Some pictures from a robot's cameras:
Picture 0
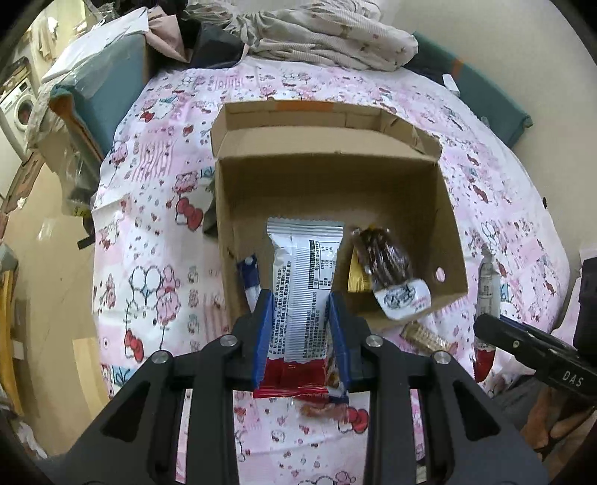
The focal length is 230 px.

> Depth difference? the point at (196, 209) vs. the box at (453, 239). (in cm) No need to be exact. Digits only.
7
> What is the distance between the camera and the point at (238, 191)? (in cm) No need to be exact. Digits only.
27
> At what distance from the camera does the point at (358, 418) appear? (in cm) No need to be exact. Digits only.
22
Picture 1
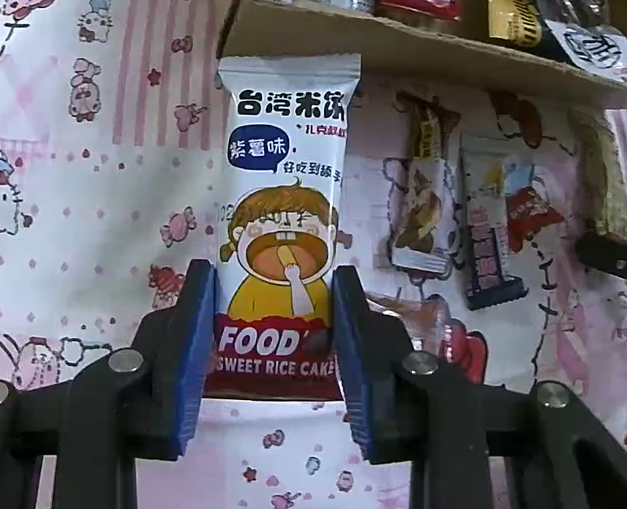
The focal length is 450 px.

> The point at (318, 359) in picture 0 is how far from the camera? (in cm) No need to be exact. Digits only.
11
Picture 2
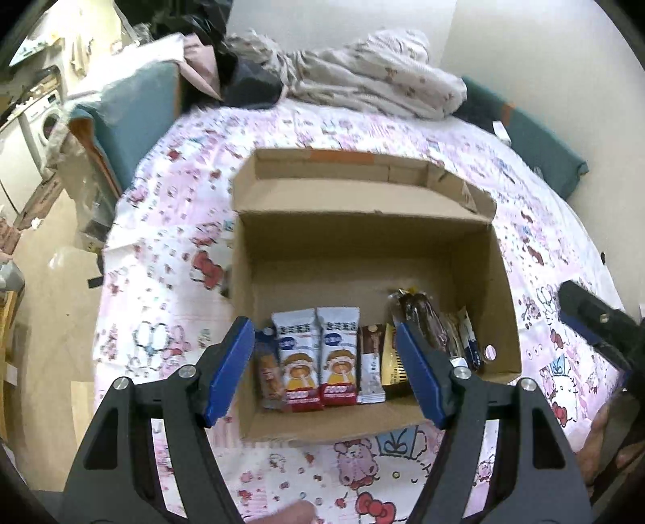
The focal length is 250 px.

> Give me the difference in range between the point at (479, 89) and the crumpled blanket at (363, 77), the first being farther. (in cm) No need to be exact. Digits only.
18
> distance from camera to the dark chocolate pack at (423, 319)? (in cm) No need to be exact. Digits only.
26
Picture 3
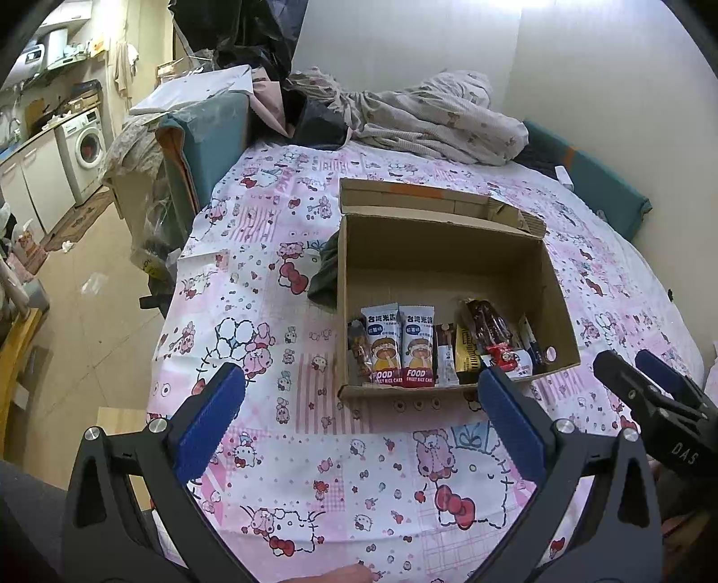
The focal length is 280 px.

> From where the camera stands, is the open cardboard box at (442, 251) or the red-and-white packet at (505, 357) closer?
red-and-white packet
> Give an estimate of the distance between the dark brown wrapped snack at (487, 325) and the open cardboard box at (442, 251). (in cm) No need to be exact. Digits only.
11
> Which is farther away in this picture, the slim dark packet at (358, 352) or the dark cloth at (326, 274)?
dark cloth
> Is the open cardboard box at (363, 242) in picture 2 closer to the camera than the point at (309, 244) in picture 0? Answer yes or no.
no
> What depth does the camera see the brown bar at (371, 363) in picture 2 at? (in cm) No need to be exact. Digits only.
24
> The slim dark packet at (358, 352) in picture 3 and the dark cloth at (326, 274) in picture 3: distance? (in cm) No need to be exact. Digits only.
13
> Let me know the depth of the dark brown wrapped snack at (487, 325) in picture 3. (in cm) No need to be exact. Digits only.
32
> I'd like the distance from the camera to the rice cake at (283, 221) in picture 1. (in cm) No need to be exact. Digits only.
12
